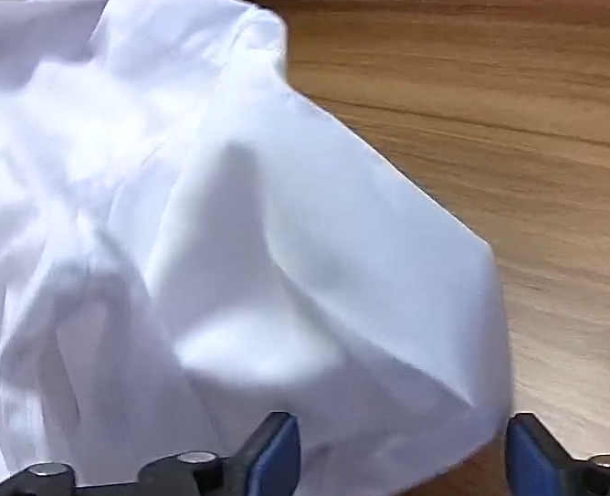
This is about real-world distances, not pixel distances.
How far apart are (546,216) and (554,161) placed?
0.032 meters

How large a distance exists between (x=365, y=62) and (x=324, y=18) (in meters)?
0.078

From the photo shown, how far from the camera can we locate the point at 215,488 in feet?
0.308

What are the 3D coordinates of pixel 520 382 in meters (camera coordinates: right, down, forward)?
(0.069, 0.044, 0.208)

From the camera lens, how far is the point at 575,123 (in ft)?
0.912

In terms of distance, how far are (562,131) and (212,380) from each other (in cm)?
20.8

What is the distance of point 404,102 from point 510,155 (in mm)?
78

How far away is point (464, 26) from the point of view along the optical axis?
366 millimetres

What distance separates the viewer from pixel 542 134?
0.927 ft

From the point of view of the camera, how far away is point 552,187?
259mm

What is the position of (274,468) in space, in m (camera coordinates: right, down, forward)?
(-0.005, 0.035, 0.105)

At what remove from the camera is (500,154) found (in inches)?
11.19

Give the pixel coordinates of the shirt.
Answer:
(128, 220)

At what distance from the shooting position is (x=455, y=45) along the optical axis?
35.9cm

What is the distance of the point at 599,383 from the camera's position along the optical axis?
0.641ft
